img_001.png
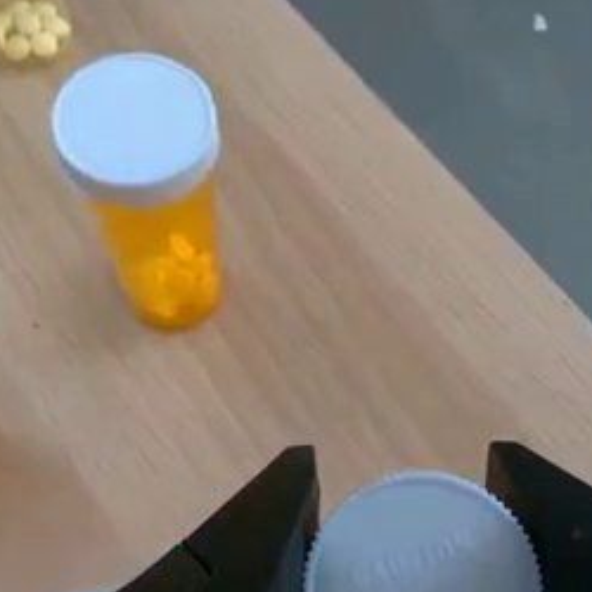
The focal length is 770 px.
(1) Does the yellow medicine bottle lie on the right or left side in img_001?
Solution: left
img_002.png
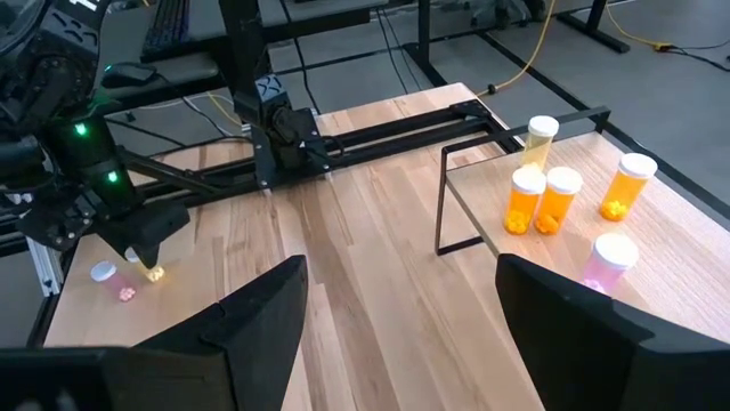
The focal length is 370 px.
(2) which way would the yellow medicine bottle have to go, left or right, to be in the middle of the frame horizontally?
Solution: left
